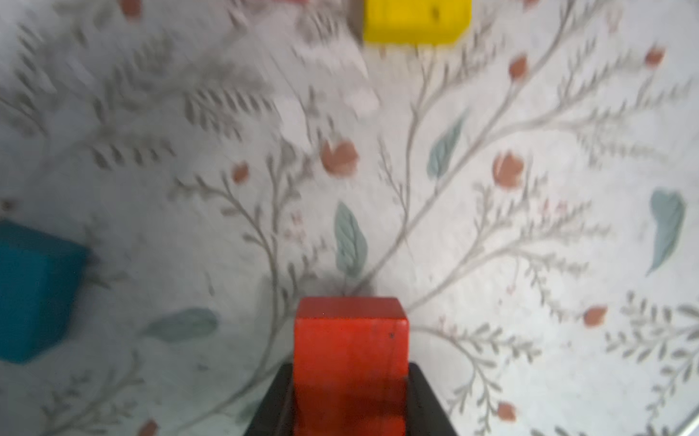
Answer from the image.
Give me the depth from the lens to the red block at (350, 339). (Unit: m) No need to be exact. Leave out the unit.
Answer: 0.08
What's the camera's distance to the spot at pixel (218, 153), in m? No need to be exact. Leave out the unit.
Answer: 0.10
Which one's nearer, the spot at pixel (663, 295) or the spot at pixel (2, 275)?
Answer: spot at pixel (2, 275)
